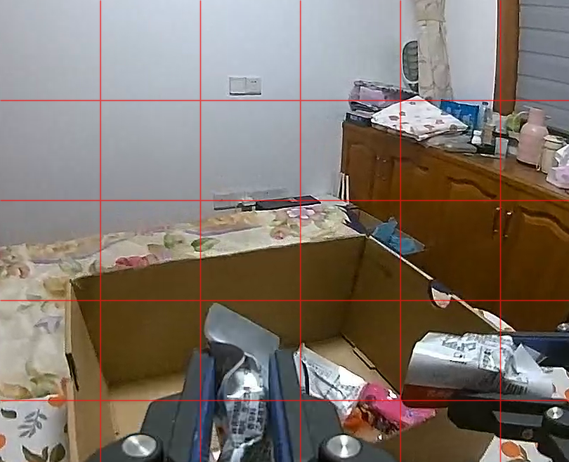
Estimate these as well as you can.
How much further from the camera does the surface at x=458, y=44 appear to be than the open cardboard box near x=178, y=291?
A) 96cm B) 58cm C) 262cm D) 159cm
D)
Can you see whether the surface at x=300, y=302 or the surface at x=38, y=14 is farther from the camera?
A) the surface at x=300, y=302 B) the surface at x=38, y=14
B)
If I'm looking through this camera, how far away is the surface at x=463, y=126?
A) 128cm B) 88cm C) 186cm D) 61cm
C)
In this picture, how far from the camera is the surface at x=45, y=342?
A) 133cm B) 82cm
B)
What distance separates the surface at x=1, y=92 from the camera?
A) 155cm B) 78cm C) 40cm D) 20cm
A)
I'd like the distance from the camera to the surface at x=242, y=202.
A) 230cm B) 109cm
A)
